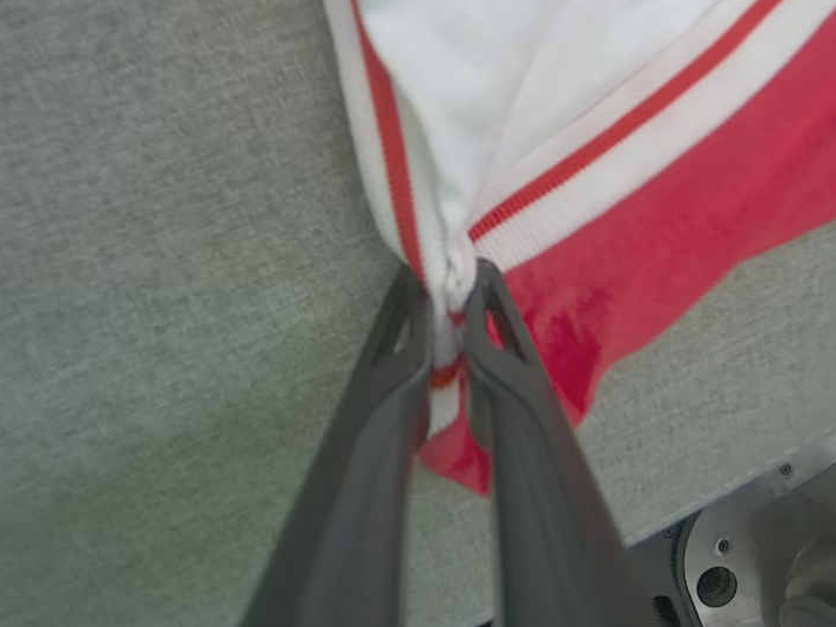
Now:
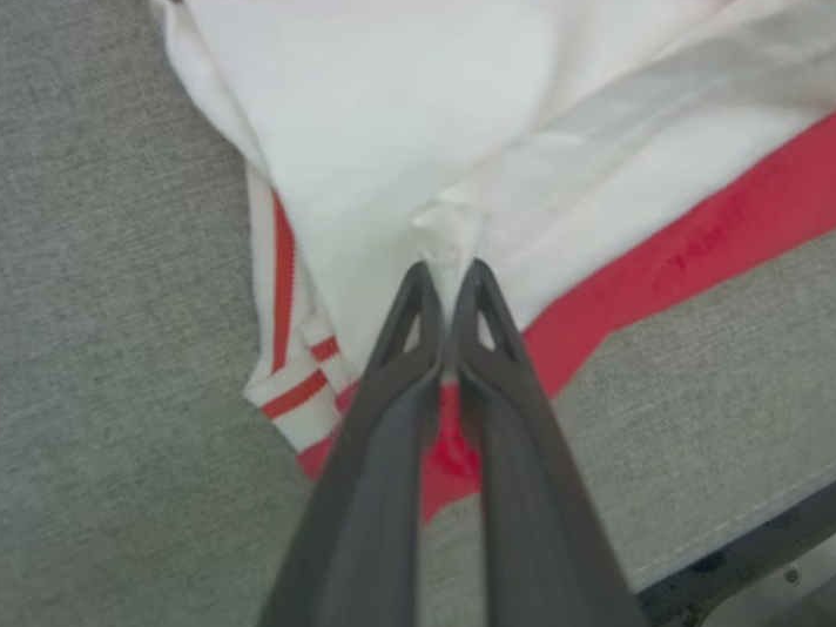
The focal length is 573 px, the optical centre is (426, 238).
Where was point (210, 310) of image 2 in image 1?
[288, 246]
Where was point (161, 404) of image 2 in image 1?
[235, 354]
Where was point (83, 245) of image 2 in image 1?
[129, 169]
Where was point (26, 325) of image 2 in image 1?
[66, 268]
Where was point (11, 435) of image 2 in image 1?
[61, 395]
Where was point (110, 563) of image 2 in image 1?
[187, 524]
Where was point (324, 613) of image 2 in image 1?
on the gripper
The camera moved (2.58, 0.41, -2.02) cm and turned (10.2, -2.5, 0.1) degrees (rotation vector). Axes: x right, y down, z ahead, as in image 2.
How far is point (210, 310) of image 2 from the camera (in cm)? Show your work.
Match in image 1: (288, 246)
Lens distortion: small
Corrected for the turn = (288, 246) rotated by (-10.2, 2.5, -0.1) degrees = (312, 349)
Shift in x = 312 - 210 = 102 px
Pixels from centre = 312 - 426 = -114 px
Depth = (focal length * move right - pixels from centre * move ahead) / shift = (573 * 2.58 - (-114) * (-2.02)) / 102 = (1478.34 - 230.28) / 102 = 1248.06 / 102 = 12.2 cm
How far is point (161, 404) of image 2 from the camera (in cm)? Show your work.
Match in image 1: (235, 354)
Lens distortion: small
Corrected for the turn = (235, 354) rotated by (-10.2, 2.5, -0.1) degrees = (253, 463)
Shift in x = 253 - 161 = 92 px
Pixels from centre = 253 - 426 = -173 px
Depth = (focal length * move right - pixels from centre * move ahead) / shift = (573 * 2.58 - (-173) * (-2.02)) / 92 = (1478.34 - 349.46) / 92 = 1128.88 / 92 = 12.3 cm
